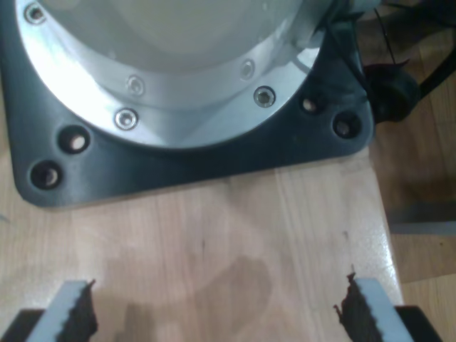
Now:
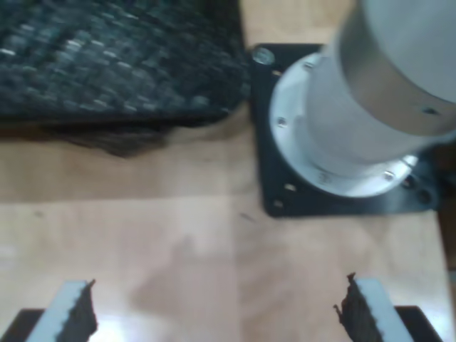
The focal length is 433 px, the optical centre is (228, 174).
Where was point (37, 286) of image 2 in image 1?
out of view
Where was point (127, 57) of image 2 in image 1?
out of view
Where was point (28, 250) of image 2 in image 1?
out of view
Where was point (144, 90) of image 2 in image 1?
out of view
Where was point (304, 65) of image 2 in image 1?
out of view
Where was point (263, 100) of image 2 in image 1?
out of view
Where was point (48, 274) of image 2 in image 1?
out of view
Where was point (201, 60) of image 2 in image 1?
out of view
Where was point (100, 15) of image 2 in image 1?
out of view
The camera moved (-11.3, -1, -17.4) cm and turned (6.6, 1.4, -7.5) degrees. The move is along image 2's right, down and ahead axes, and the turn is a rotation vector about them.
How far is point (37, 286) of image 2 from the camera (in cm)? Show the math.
In image 1: out of view, so can't triangulate
Depth: about 31.1 cm
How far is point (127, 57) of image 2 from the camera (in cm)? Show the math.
In image 1: out of view, so can't triangulate
Depth: about 25.1 cm
